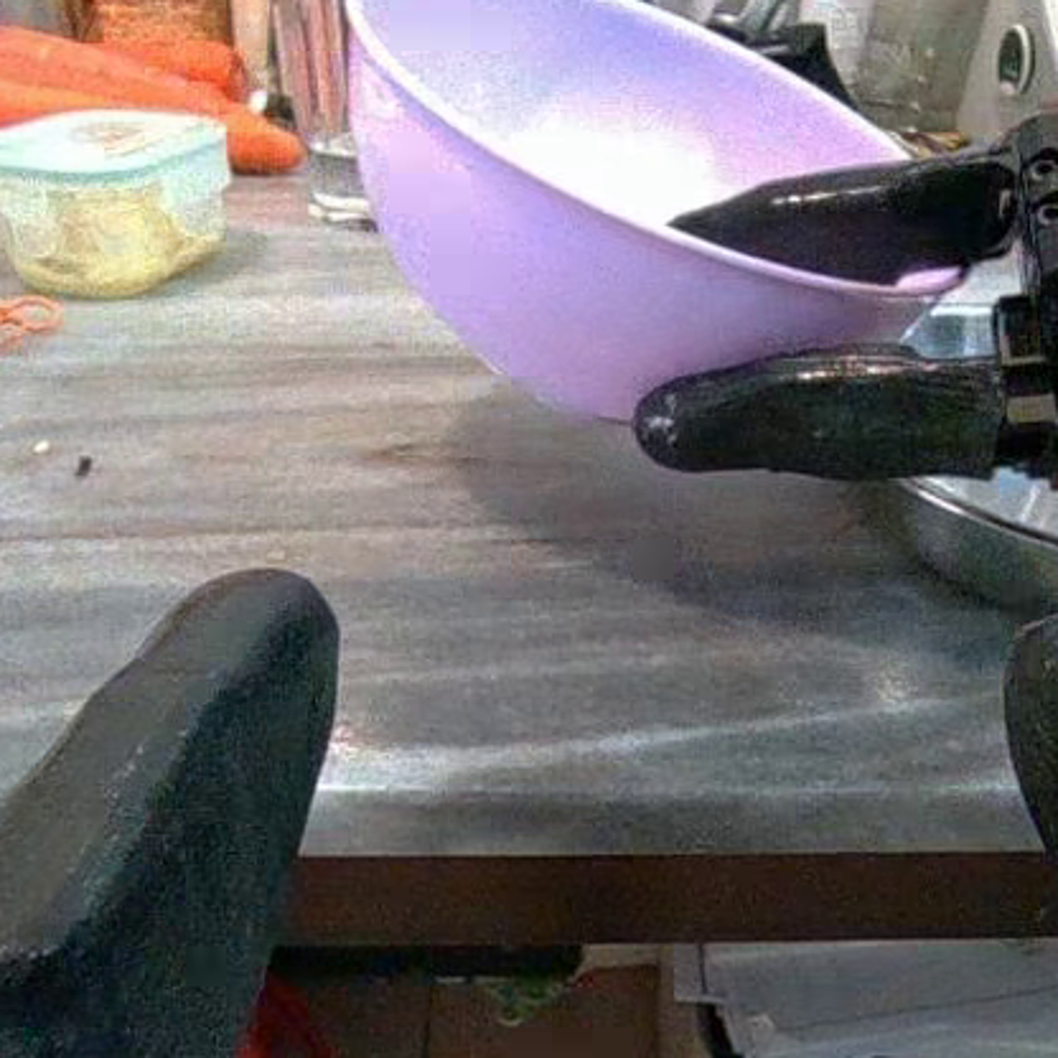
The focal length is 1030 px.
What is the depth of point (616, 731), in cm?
18.5
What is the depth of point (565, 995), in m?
0.929
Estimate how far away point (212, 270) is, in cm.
38.0
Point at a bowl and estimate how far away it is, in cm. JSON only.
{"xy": [537, 115], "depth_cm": 26.4}
